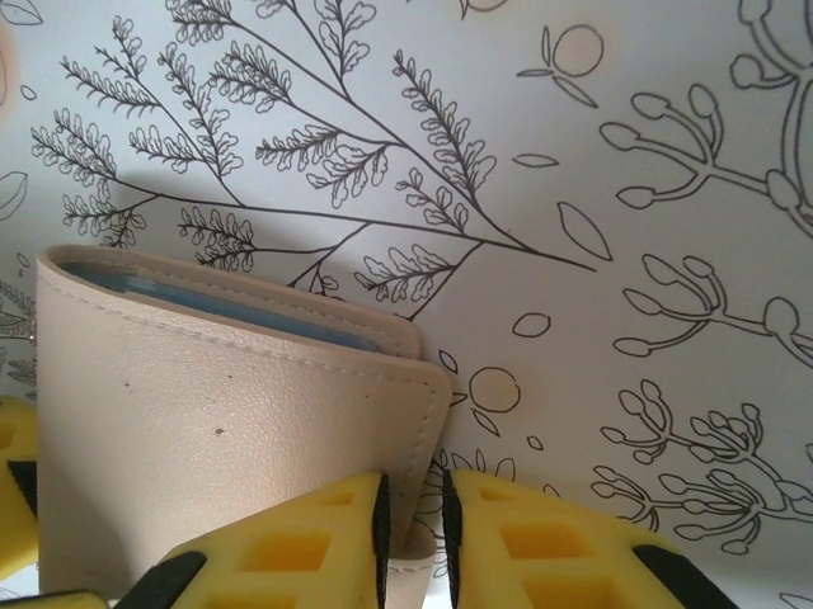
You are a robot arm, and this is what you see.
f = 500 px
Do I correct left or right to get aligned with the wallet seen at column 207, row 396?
left

